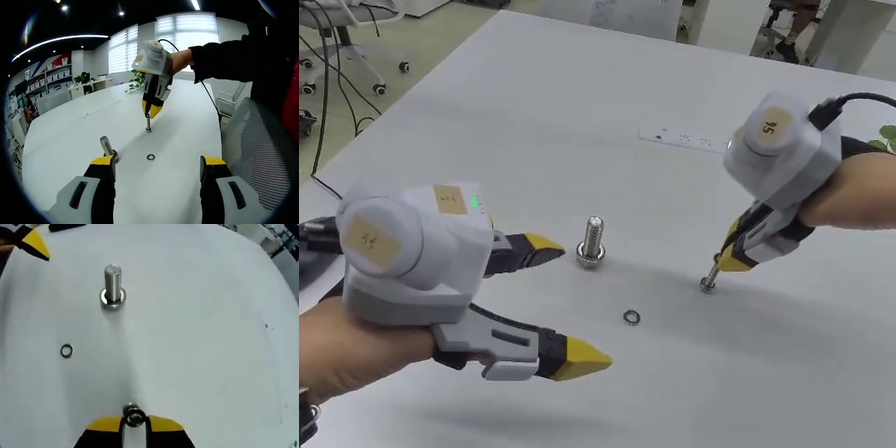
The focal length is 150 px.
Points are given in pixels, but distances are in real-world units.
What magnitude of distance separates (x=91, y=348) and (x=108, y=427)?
119 mm

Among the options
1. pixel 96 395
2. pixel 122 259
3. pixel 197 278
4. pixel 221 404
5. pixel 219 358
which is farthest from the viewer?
pixel 197 278

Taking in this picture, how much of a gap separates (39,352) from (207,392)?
0.243m

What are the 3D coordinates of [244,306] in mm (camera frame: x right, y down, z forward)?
(213, -70, 274)

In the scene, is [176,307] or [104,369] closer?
[104,369]

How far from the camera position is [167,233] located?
314 mm

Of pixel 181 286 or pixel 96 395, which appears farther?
pixel 181 286

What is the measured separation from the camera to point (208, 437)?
164 millimetres

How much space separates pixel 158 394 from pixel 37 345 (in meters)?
0.178

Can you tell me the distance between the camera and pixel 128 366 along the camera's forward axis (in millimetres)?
178

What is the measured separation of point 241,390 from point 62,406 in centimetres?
27.2

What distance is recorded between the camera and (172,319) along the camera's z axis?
8.46 inches

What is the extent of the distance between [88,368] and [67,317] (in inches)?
3.15

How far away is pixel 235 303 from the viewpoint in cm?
26.8

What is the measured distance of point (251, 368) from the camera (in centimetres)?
22.2

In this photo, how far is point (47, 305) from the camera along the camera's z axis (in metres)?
0.183

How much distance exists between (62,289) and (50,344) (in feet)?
0.307

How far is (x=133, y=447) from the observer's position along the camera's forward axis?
0.464 feet

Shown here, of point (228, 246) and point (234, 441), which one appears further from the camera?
point (228, 246)

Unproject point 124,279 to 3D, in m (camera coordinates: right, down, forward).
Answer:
(-0.037, -0.093, 0.225)

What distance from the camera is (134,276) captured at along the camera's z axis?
0.231m

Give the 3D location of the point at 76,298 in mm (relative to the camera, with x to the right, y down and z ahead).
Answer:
(-107, -60, 197)

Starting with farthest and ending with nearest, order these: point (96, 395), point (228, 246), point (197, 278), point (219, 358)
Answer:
point (228, 246) → point (197, 278) → point (219, 358) → point (96, 395)
